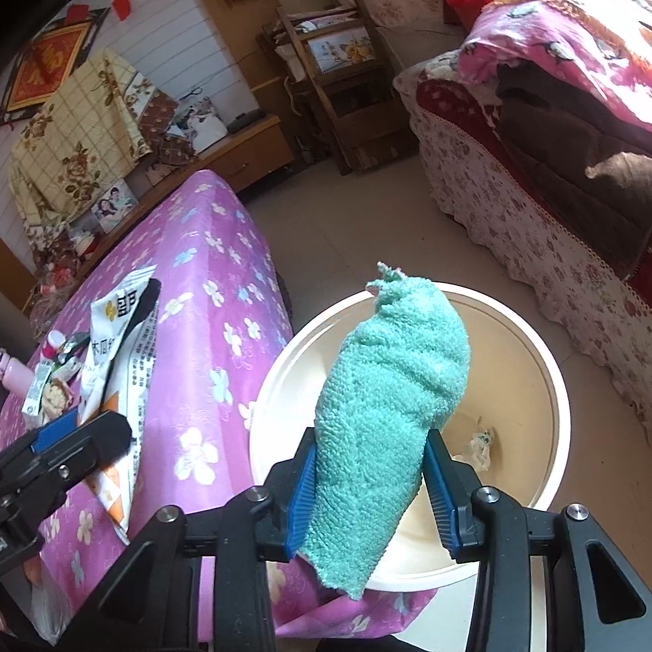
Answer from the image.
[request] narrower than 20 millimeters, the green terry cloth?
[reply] Nope.
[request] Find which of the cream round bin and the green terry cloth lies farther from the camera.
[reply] The cream round bin, by depth.
